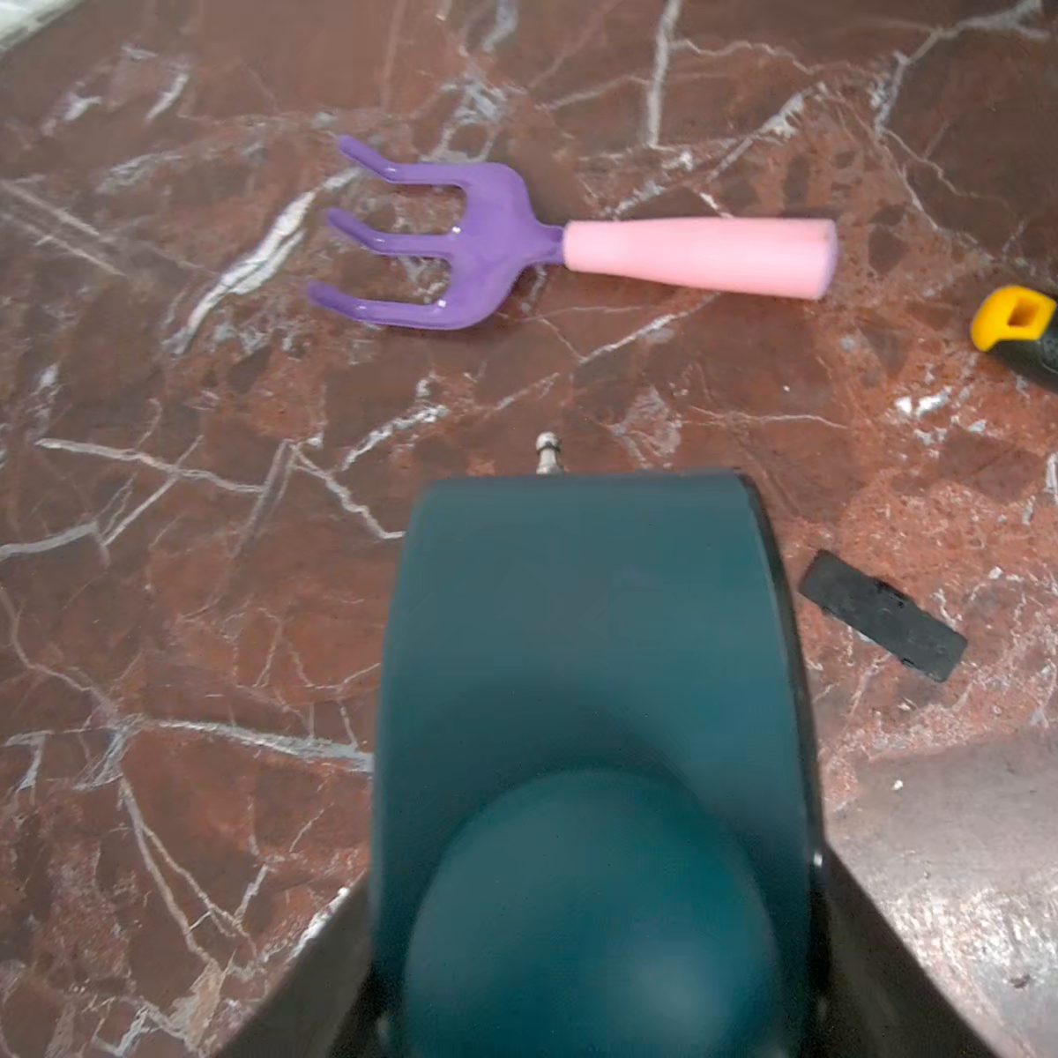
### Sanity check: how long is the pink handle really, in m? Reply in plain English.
It measures roughly 0.103 m.

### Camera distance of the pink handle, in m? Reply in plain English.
Close to 0.234 m.

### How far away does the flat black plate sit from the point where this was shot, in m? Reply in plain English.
Around 0.214 m.

